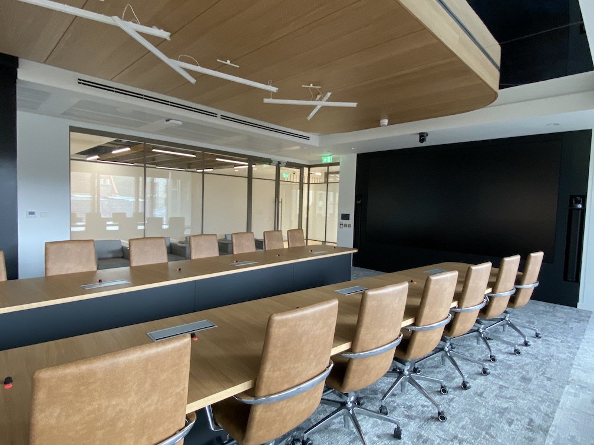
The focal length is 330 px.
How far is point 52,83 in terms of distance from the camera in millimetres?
4129

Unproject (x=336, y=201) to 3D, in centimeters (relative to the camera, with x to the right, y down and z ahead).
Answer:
(124, -66, 1030)

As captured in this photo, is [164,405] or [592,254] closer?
[164,405]

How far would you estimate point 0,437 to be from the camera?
106 cm

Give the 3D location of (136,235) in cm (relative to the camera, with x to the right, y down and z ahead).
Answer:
(-360, 30, 730)

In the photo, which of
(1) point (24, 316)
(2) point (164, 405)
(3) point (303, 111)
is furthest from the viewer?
(3) point (303, 111)

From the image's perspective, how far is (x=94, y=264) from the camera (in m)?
3.58

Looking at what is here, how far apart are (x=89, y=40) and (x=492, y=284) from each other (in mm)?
4919

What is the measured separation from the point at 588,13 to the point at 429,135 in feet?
12.6

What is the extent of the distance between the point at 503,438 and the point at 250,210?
26.1 ft

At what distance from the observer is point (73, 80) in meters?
4.27

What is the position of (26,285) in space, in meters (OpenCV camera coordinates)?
(-2.34, 0.55, 2.81)

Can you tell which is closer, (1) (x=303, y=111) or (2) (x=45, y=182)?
(1) (x=303, y=111)

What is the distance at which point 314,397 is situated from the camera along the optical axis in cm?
177

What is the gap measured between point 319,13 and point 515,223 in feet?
19.3

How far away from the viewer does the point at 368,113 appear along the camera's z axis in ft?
16.7

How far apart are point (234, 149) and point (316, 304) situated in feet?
26.2

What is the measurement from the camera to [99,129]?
655 centimetres

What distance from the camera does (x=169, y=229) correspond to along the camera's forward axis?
7820 millimetres

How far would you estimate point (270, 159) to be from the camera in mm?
10016

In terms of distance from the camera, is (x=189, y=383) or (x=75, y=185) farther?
(x=75, y=185)

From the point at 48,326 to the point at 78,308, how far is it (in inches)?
9.5

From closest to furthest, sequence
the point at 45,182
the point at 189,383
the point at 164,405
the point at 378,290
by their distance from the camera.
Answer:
the point at 164,405 < the point at 189,383 < the point at 378,290 < the point at 45,182
